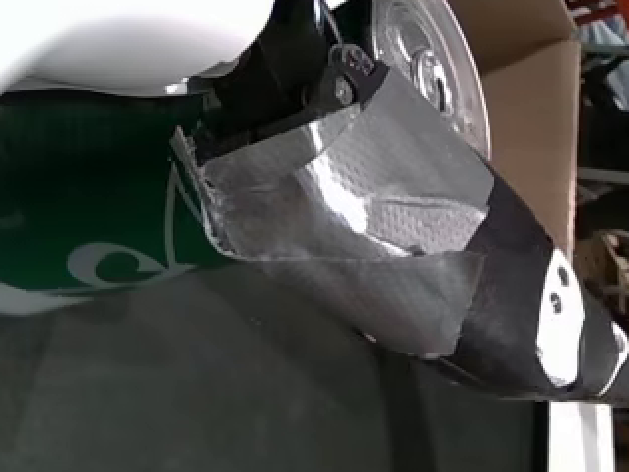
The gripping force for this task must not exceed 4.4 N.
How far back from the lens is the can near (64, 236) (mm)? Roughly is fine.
193 millimetres
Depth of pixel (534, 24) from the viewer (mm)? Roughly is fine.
465 millimetres
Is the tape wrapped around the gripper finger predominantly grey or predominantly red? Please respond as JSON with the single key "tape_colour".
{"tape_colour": "grey"}
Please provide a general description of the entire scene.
A dark gripper finger wrapped in tape extends across the view in front of a green cylindrical object with pale markings, and a round silver lid with a pull tab is visible near the top. A smooth white object occupies the upper left corner, and a dark surface fills the lower part of the view. Brown cardboard and assorted clutter appear along the right side.
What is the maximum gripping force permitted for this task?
The maximum permitted gripping force is 4.4 N.
